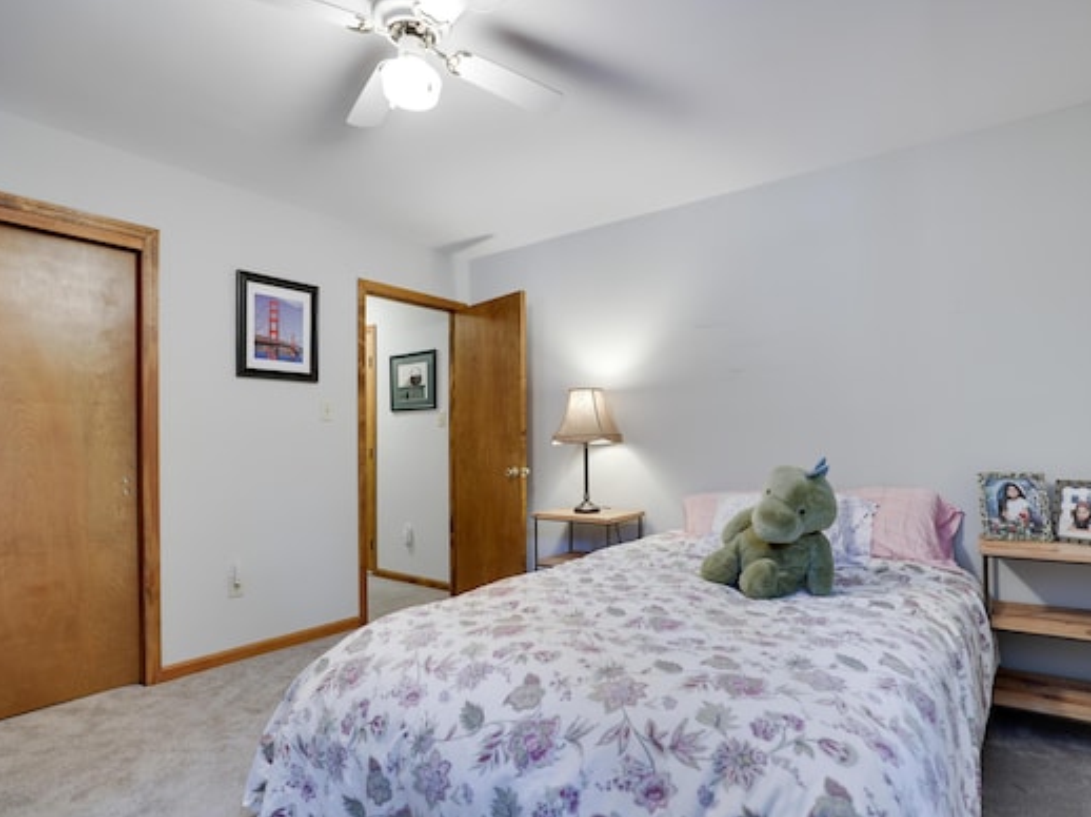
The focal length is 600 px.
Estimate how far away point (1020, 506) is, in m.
2.268
